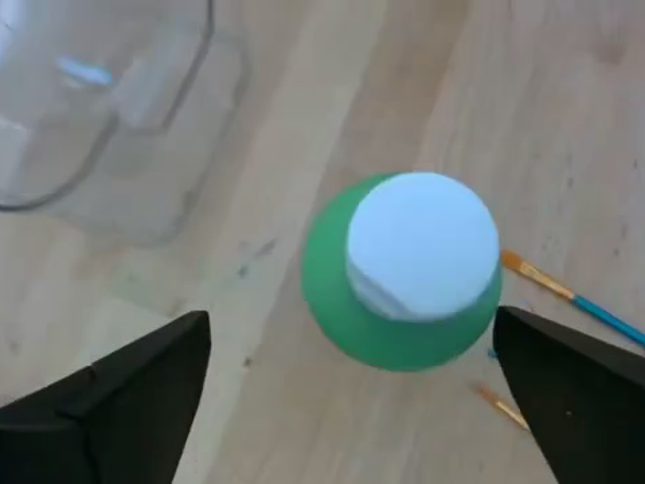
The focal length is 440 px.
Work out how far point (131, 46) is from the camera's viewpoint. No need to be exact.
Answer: 11 in
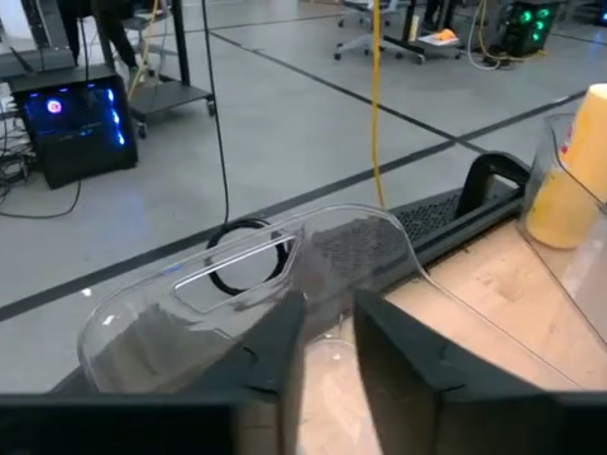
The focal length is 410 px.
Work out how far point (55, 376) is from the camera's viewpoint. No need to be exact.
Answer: 46 in
